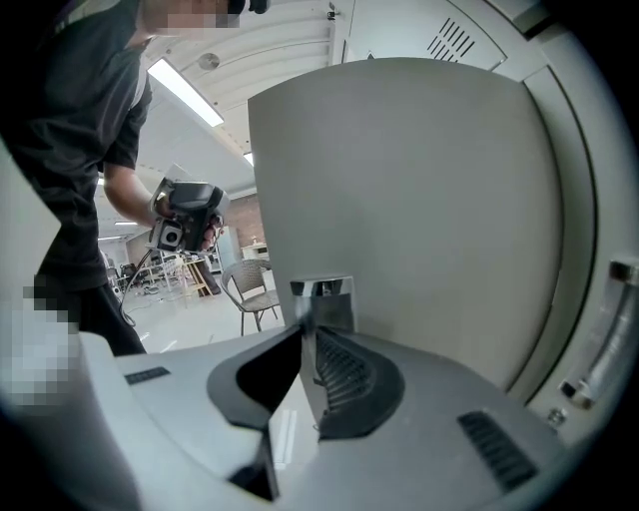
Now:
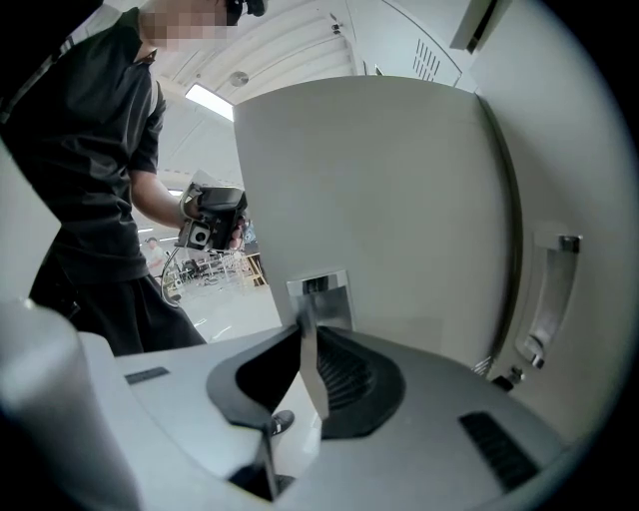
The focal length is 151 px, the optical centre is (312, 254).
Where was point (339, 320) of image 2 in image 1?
moved
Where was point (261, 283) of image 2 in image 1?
[206, 294]
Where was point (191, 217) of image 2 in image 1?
moved
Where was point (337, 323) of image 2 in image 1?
moved
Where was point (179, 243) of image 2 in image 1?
moved
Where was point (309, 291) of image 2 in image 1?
moved
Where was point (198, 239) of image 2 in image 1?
moved
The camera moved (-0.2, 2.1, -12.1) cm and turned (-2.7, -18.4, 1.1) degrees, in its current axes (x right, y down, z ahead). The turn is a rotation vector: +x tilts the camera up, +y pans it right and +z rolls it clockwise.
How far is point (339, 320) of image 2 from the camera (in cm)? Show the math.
Same point in image 1: it moved, so can't triangulate
Depth by eye ≈ 10.2 cm
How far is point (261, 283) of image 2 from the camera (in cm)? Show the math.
Same point in image 1: (206, 294)
Lens distortion: too large to triangulate
Depth by eye ≈ 326.6 cm
